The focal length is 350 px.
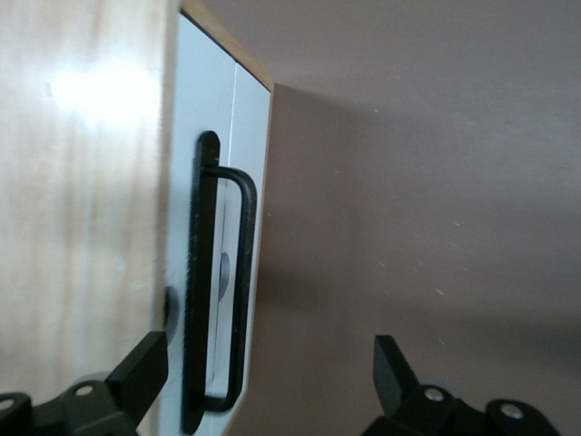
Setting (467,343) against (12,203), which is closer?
(12,203)

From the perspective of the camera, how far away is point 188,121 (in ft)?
0.603

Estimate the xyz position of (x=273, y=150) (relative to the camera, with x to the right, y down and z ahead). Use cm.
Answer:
(-2.1, -7.5, 36.8)

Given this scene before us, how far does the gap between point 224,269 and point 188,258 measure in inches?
1.81

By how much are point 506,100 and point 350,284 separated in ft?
0.752

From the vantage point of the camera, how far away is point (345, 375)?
0.383 meters

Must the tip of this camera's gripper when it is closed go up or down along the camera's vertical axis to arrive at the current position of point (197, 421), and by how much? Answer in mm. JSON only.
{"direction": "down", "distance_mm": 64}

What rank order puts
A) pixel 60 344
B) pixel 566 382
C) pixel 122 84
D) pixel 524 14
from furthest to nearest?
pixel 566 382 → pixel 524 14 → pixel 60 344 → pixel 122 84

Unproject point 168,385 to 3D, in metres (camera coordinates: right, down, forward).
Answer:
(-0.067, 0.088, 0.188)

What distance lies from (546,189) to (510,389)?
20.1 cm

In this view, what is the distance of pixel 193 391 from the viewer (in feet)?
0.698

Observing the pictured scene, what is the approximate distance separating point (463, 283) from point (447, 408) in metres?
0.278

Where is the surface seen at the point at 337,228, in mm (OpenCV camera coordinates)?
(46, 7, 366)

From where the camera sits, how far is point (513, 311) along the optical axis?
0.342 meters

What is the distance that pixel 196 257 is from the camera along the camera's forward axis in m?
0.203

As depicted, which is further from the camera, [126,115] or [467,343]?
[467,343]

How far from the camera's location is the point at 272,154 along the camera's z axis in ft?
1.211

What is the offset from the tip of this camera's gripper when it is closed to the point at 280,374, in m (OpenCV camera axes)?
(-0.005, 0.111, 0.234)

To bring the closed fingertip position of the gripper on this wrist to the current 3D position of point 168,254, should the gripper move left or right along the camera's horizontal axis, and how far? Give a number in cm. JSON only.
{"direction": "left", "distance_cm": 5.3}

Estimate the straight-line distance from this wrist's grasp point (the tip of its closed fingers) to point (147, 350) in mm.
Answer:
56

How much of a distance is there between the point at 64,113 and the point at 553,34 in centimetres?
38.5

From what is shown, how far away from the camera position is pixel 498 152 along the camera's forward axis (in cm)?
32.8

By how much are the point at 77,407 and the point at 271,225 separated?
0.286 meters

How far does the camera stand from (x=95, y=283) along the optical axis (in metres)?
0.180

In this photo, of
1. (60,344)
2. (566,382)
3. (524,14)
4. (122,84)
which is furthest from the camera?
(566,382)

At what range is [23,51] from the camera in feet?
0.561

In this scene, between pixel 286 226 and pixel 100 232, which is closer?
pixel 100 232
